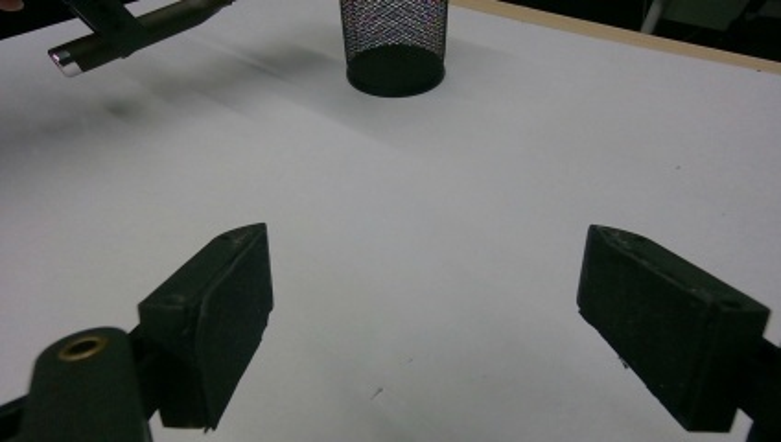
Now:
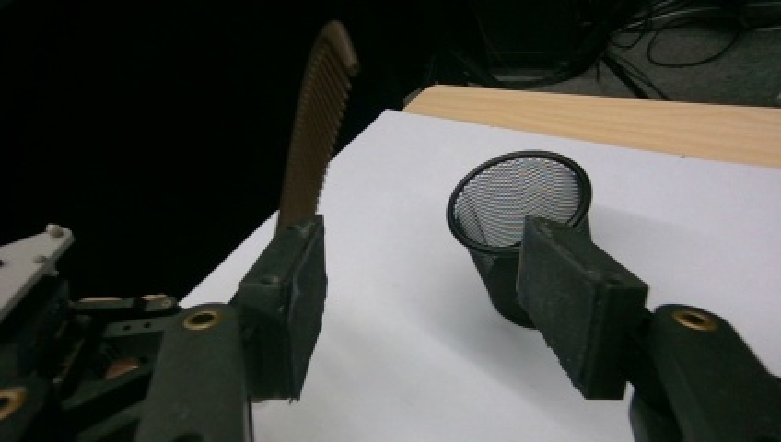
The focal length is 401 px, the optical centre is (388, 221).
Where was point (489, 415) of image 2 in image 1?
[327, 143]
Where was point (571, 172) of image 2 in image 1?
out of view
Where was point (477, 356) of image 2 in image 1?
[326, 110]
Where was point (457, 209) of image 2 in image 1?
out of view
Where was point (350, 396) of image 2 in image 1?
[180, 132]
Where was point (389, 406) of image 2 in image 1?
[224, 138]
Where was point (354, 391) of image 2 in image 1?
[186, 128]
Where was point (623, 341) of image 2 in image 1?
on the gripper
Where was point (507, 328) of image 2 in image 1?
[358, 96]
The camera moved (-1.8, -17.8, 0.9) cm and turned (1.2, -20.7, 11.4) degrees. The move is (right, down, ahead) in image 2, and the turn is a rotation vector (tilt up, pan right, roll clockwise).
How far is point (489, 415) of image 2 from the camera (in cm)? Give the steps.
Same point in image 1: (327, 143)
Lens distortion: small
With the camera's turn undone = (327, 143) rotated by (-1.2, 20.7, -11.4) degrees = (459, 150)
Disparity in y = 150 - 415 = -265 px
Pixels from centre = 150 - 221 = -71 px
Depth = (focal length * move down - pixels from centre * move ahead) / disparity = (401 * (-17.8) - (-71) * 0.9) / (-265) = (-7137.8 - (-63.9)) / (-265) = -7073.9 / (-265) = 26.7 cm
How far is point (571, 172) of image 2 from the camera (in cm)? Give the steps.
Same point in image 1: out of view, so can't triangulate
Depth: about 25.1 cm
